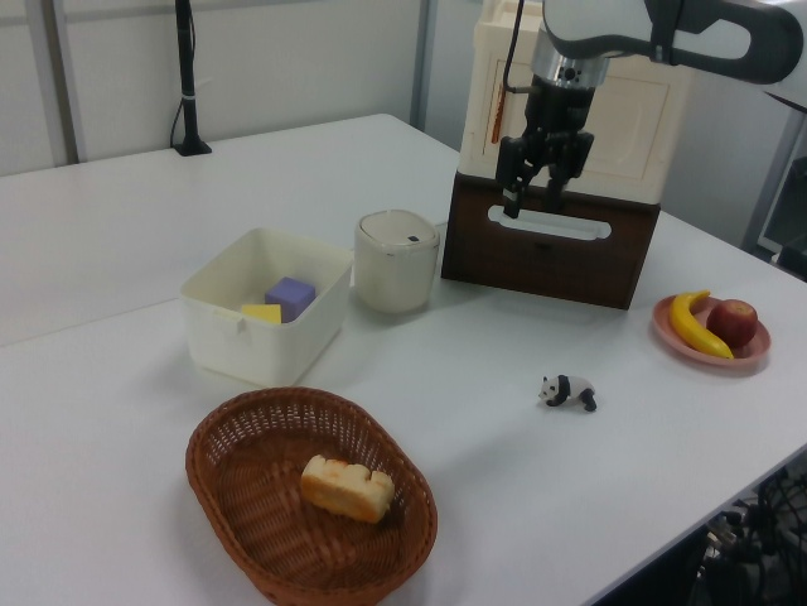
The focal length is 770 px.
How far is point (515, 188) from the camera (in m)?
0.95
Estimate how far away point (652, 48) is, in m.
0.68
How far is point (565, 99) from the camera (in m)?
0.88
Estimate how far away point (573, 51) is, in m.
0.75
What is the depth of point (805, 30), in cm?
60.3
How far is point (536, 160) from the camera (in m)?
0.93
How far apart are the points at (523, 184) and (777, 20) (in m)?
0.38
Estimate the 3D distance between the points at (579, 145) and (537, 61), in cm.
14.0
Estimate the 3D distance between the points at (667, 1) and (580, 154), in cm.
32.8
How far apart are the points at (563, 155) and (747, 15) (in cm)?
34.3
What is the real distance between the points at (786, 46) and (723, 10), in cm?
5.9
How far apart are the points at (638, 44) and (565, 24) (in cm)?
7.7
